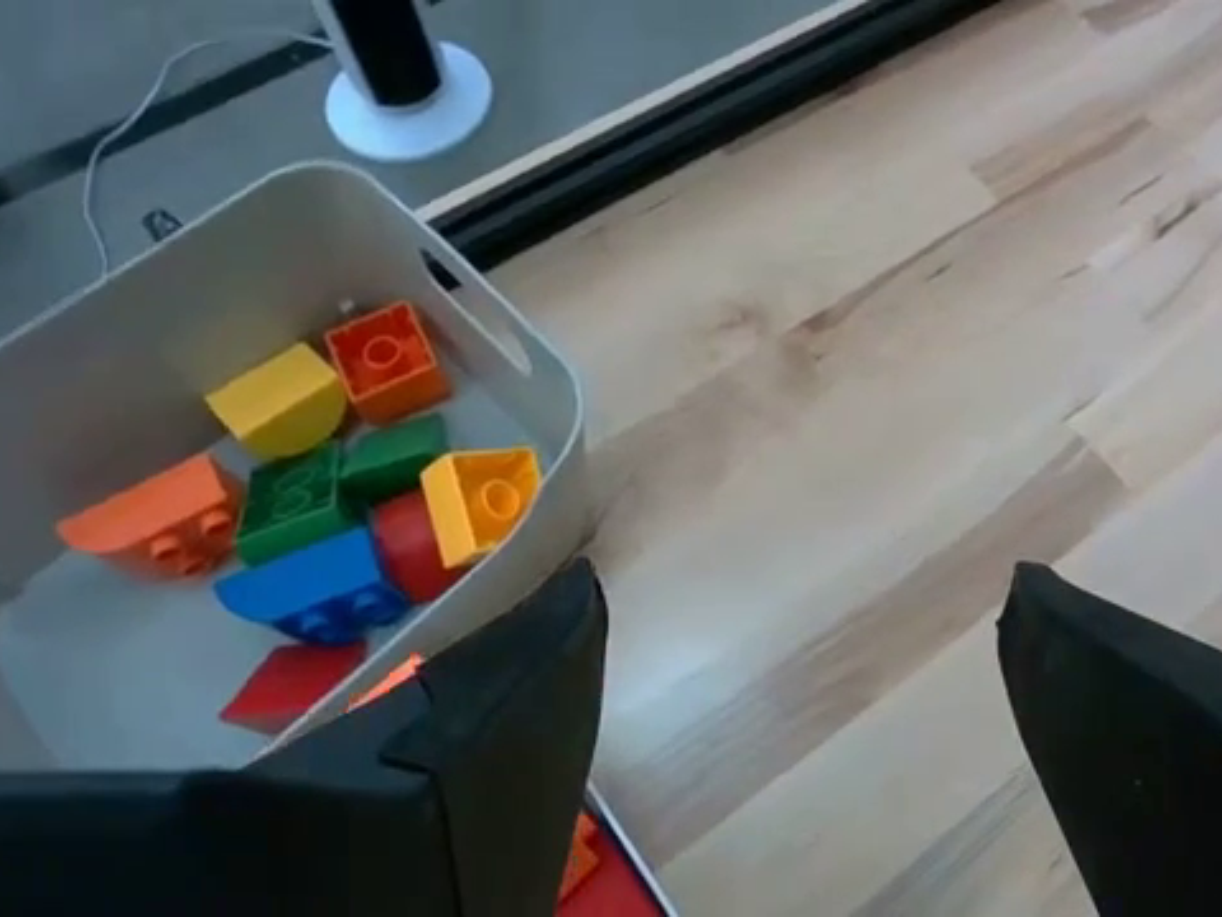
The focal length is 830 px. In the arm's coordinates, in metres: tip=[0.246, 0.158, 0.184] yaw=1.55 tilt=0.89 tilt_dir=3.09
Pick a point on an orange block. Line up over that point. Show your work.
Orange block: at (159, 531)
Going straight down, the gripper lands at: (735, 809)
Offset right in the image: about -0.183 m
Offset up in the image: about 0.073 m
Image right, in the arm's axes = (cos(yaw), sin(yaw)) = (cos(1.55), sin(1.55)) = (0.021, 1.000)
Image up, in the arm's axes = (-sin(yaw), cos(yaw)) = (-1.000, 0.021)
Move = offset right * image right + offset up * image up = -0.183 * (0.021, 1.000) + 0.073 * (-1.000, 0.021) = (-0.077, -0.181) m
Target = tip + move = (0.246, 0.158) + (-0.077, -0.181) = (0.169, -0.023) m
Length of the move = sqrt((-0.077)^2 + (-0.181)^2) = 0.197 m
Lined up before the move (within 0.02 m)? 0.197 >= 0.02, so no
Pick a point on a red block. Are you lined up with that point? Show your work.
Red block: at (299, 673)
Going straight down, the gripper lands at: (735, 809)
Offset right in the image: about -0.138 m
Offset up in the image: about 0.035 m
Image right, in the arm's axes = (cos(yaw), sin(yaw)) = (cos(1.55), sin(1.55)) = (0.021, 1.000)
Image up, in the arm's axes = (-sin(yaw), cos(yaw)) = (-1.000, 0.021)
Move = offset right * image right + offset up * image up = -0.138 * (0.021, 1.000) + 0.035 * (-1.000, 0.021) = (-0.038, -0.137) m
Target = tip + move = (0.246, 0.158) + (-0.038, -0.137) = (0.208, 0.021) m
Length of the move = sqrt((-0.038)^2 + (-0.137)^2) = 0.142 m
Lined up (within 0.02 m)? 0.142 >= 0.02, so no
